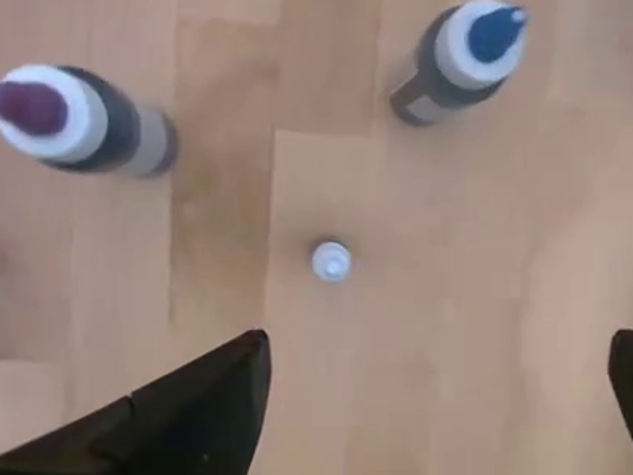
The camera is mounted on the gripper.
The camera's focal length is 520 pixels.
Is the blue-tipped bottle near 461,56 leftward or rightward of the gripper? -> right
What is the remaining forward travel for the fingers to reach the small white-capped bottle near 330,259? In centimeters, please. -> 13.0 cm
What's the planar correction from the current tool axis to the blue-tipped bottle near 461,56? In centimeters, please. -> right by 1.3 cm / up by 6.5 cm
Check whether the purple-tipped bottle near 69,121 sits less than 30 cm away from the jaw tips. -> yes
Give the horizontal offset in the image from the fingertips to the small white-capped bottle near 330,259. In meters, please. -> left by 0.038 m
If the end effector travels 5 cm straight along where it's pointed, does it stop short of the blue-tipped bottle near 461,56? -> yes
